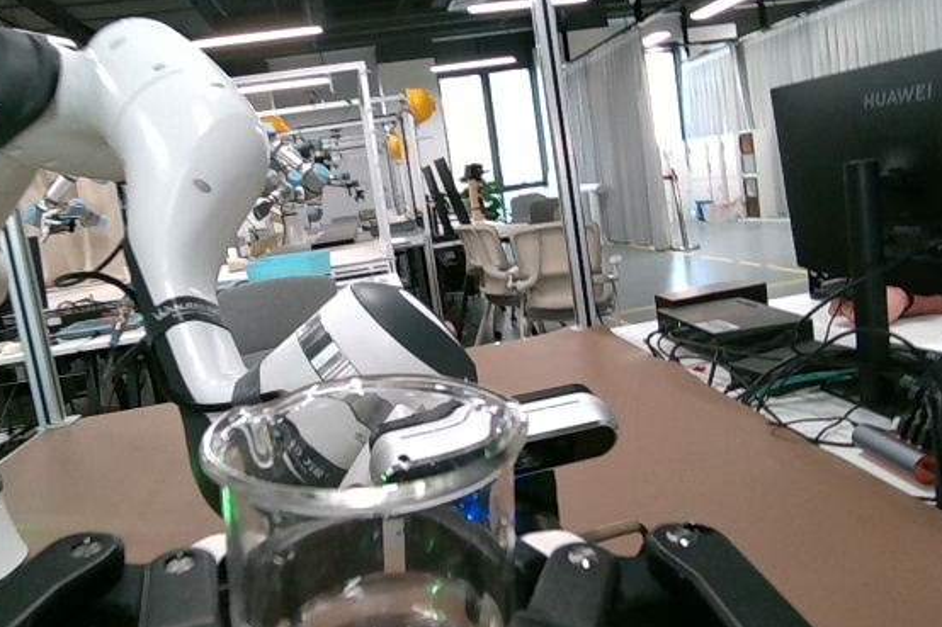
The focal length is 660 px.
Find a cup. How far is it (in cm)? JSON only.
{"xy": [374, 558], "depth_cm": 9.7}
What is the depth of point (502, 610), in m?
0.09
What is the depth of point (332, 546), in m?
0.10
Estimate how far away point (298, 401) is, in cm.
13.6
